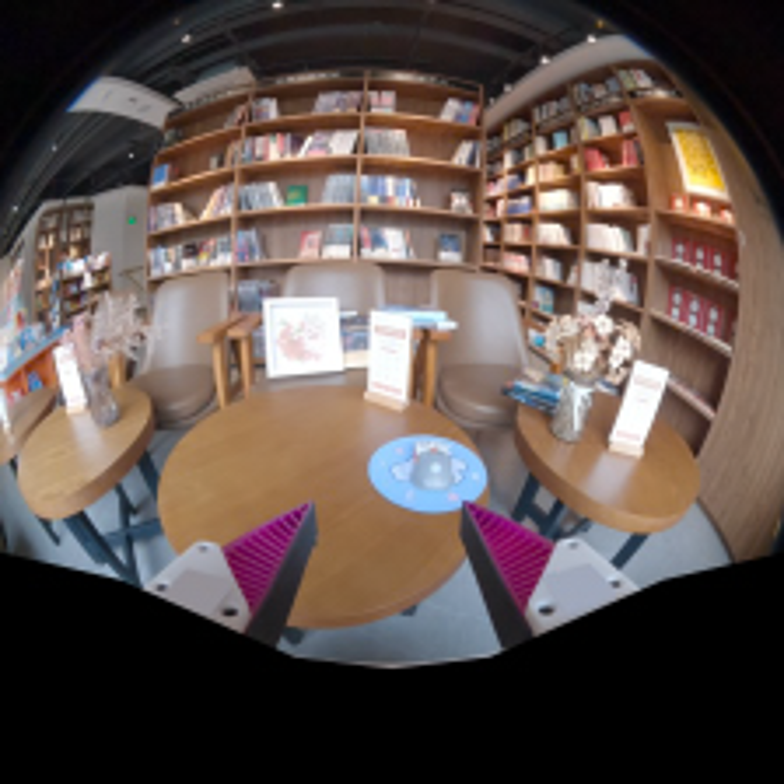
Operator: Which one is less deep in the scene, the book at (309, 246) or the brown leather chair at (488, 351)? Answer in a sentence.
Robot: The nearer one is the brown leather chair.
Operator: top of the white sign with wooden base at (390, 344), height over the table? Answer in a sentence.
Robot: Its top is 19 centimeters up.
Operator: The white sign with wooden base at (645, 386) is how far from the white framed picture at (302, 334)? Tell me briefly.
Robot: About 108 centimeters apart.
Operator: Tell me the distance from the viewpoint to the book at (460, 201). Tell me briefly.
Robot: Estimated at 187 centimeters.
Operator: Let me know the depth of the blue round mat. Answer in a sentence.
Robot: It's roughly 52 centimeters from the lens.
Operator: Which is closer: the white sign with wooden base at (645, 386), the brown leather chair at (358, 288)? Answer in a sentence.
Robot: The white sign with wooden base is nearer.
